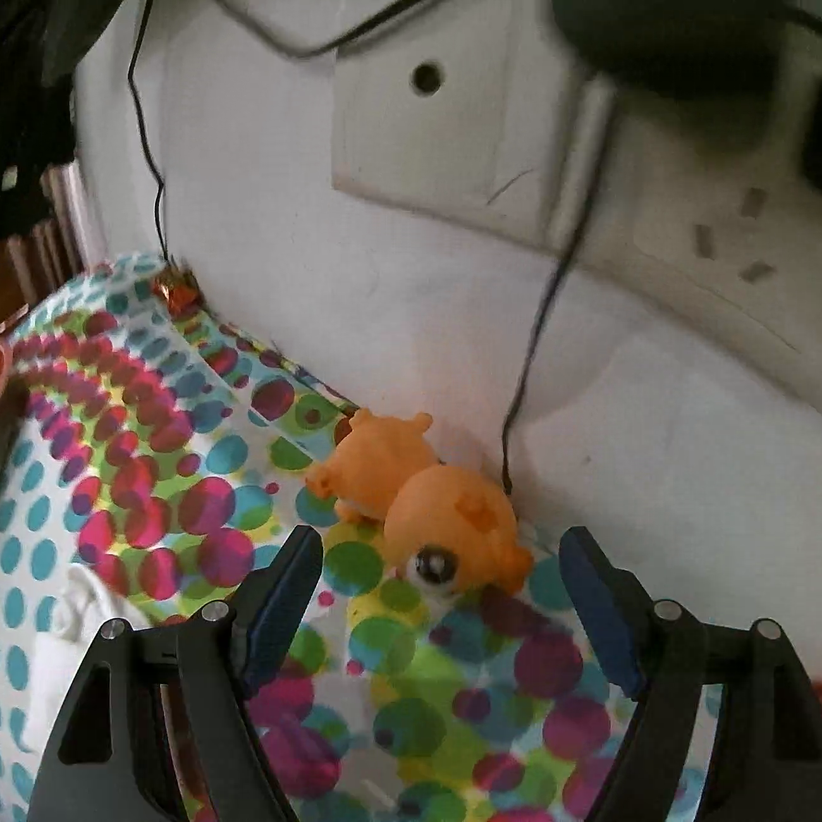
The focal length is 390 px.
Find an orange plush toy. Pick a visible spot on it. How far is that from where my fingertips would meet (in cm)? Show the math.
Where the fingertips would meet: pixel (444, 537), depth ≈ 12.9 cm
Orange plush toy: pixel (423, 494), depth ≈ 11.9 cm
Ahead = object depth - fingertip depth = 11.9 - 12.9 = -1.0 cm
Right of the fingertips ≈ -0.6 cm
Down from the fingertips ≈ -1.7 cm
Distance = sqrt(ahead^2 + right^2 + down^2) = sqrt((-1.0)^2 + (-0.6)^2 + (-1.7)^2) = 2.1 cm
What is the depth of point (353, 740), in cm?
10.2
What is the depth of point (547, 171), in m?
0.076
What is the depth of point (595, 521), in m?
0.141
